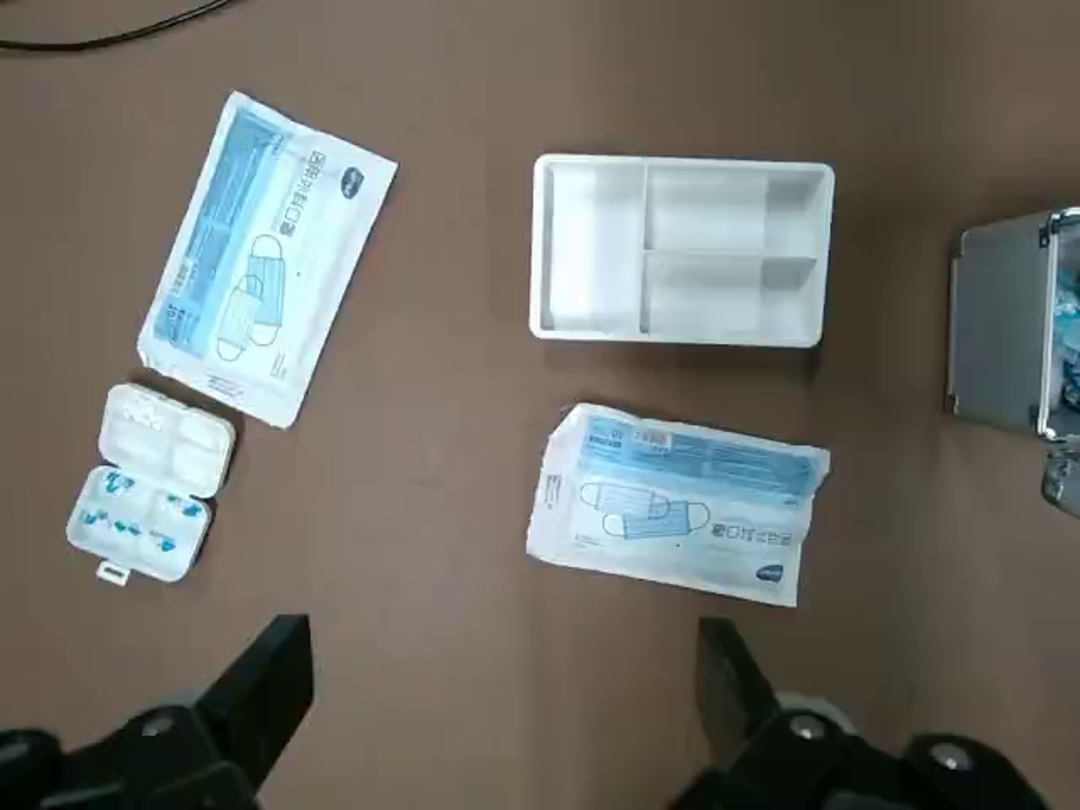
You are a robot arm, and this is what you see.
width check, the case seen at (140, 515) vs 20 centimetres: is it wider
(yes/no) No
How long is the case seen at (140, 515), measured along its longest visible side, in cm? 17.2 centimetres
